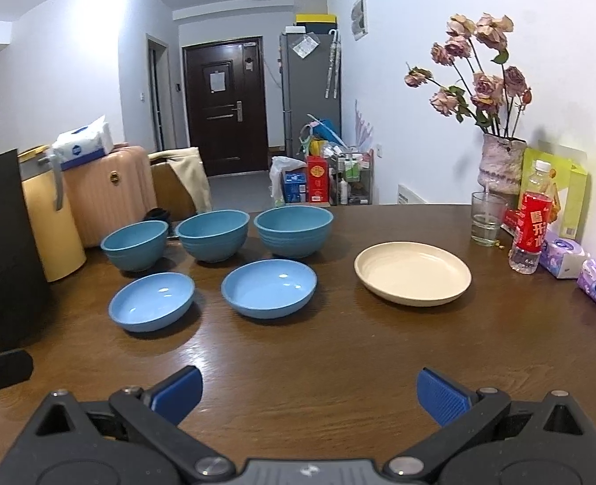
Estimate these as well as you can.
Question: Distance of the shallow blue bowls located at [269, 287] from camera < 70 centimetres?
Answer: yes

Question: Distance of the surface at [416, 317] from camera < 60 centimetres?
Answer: yes

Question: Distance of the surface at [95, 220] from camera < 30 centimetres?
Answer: no

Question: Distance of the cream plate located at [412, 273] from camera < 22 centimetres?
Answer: no

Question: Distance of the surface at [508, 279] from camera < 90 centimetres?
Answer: yes

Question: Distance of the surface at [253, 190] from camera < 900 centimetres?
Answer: yes

